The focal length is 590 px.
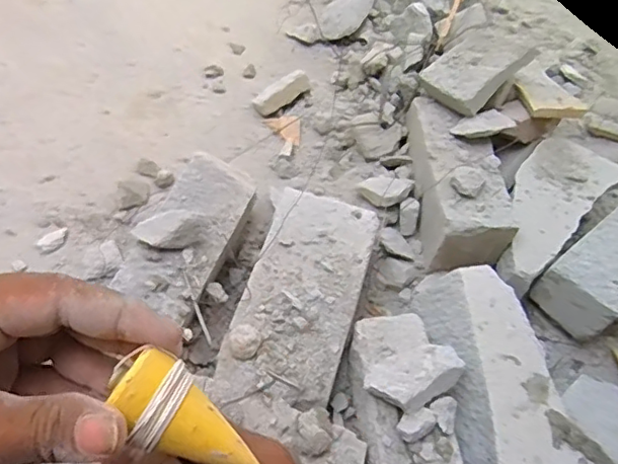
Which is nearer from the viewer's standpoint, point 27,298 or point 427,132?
point 27,298

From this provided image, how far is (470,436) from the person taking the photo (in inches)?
20.16

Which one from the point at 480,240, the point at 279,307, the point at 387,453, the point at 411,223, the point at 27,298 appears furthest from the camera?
the point at 411,223

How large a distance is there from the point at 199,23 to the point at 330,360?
0.57m

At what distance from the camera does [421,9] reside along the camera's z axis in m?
0.75

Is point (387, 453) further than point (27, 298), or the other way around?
point (387, 453)

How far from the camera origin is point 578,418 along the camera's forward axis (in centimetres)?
54.9

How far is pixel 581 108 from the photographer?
65.6 cm

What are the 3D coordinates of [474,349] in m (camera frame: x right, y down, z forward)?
(0.146, 0.103, 0.519)

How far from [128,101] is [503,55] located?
47.1 centimetres

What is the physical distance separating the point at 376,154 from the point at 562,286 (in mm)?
253

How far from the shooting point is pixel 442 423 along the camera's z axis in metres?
0.48

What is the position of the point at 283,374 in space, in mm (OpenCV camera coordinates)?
(-22, 122, 505)

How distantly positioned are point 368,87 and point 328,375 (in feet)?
1.31

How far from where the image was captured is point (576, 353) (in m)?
0.63

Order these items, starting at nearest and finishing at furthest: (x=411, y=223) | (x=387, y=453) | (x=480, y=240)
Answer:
(x=387, y=453) < (x=480, y=240) < (x=411, y=223)

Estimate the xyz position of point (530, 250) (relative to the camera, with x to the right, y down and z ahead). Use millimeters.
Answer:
(227, 19, 605)

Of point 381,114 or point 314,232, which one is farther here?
point 381,114

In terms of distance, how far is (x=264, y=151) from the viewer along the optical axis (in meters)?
0.74

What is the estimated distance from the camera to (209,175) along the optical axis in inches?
24.21

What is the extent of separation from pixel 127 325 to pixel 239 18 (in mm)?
746

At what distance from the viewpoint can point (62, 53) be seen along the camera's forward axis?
0.82m

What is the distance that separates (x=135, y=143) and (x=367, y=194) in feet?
0.98
